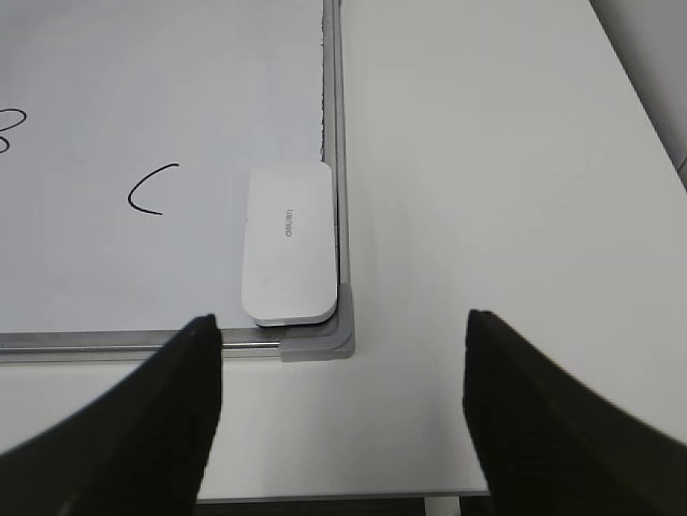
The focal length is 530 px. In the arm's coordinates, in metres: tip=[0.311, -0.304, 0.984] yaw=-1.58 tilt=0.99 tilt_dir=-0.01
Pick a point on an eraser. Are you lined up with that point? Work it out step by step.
Eraser: at (288, 245)
Spot straight below the gripper: (332, 488)
Offset right in the picture ≈ -0.031 m
Offset up in the picture ≈ 0.158 m
Picture right, in the arm's axes = (cos(yaw), sin(yaw)) = (cos(-1.58), sin(-1.58)) = (-0.009, -1.000)
Picture up, in the arm's axes = (-sin(yaw), cos(yaw)) = (1.000, -0.009)
Move = offset right * picture right + offset up * picture up = -0.031 * (-0.009, -1.000) + 0.158 * (1.000, -0.009) = (0.158, 0.030) m
Goal = tip + move = (0.311, -0.304) + (0.158, 0.030) = (0.469, -0.274) m
Length of the move = sqrt(0.158^2 + 0.030^2) = 0.161 m
Lined up (within 0.02 m)? 0.161 >= 0.02, so no
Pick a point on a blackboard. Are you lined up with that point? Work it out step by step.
Blackboard: at (160, 108)
Spot straight below the gripper: (332, 488)
Offset right in the picture ≈ -0.160 m
Offset up in the picture ≈ 0.330 m
Picture right, in the arm's axes = (cos(yaw), sin(yaw)) = (cos(-1.58), sin(-1.58)) = (-0.009, -1.000)
Picture up, in the arm's axes = (-sin(yaw), cos(yaw)) = (1.000, -0.009)
Move = offset right * picture right + offset up * picture up = -0.160 * (-0.009, -1.000) + 0.330 * (1.000, -0.009) = (0.331, 0.157) m
Goal = tip + move = (0.311, -0.304) + (0.331, 0.157) = (0.642, -0.147) m
Length of the move = sqrt(0.331^2 + 0.157^2) = 0.366 m
Lined up (within 0.02 m)? 0.366 >= 0.02, so no
